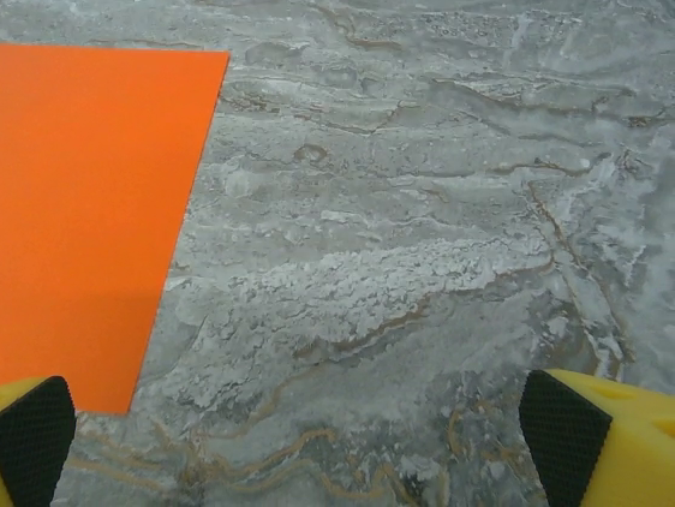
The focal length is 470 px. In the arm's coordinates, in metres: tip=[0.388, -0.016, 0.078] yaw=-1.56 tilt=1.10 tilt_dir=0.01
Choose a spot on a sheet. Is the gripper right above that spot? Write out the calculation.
Sheet: at (39, 214)
Going straight down, the gripper lands at: (299, 459)
Gap right in the image ≈ -0.108 m
Gap up in the image ≈ 0.095 m
Image right, in the arm's axes = (cos(yaw), sin(yaw)) = (cos(-1.56), sin(-1.56)) = (0.011, -1.000)
Image up, in the arm's axes = (-sin(yaw), cos(yaw)) = (1.000, 0.011)
Move = gap right × image right + gap up × image up = -0.108 × (0.011, -1.000) + 0.095 × (1.000, 0.011) = (0.094, 0.109) m
Goal = tip + move = (0.388, -0.016) + (0.094, 0.109) = (0.482, 0.093) m
Distance to move = √(0.094² + 0.109²) = 0.144 m
Lined up (within 0.02 m)? 0.144 ≥ 0.02, so no
